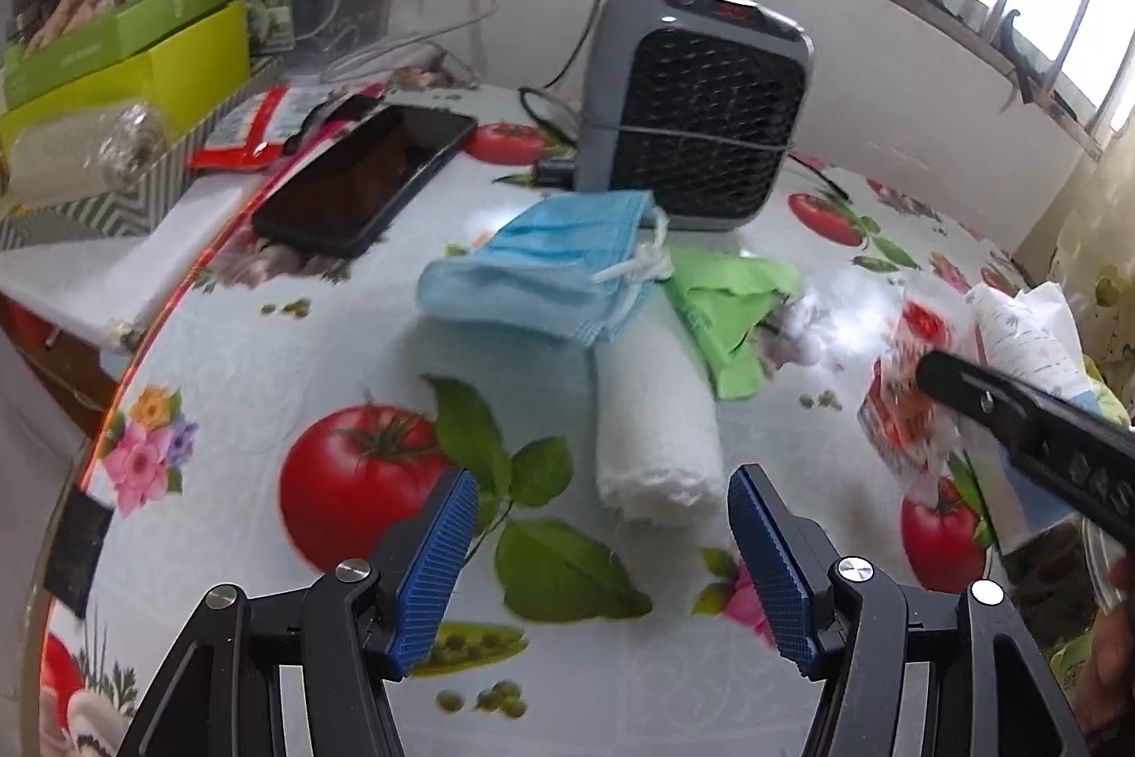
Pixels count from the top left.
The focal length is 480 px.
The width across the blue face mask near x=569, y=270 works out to 9.6 centimetres.
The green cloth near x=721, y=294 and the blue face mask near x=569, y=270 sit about 7.3 centimetres from each other.
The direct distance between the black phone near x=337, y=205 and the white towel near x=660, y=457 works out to 19.9 centimetres.
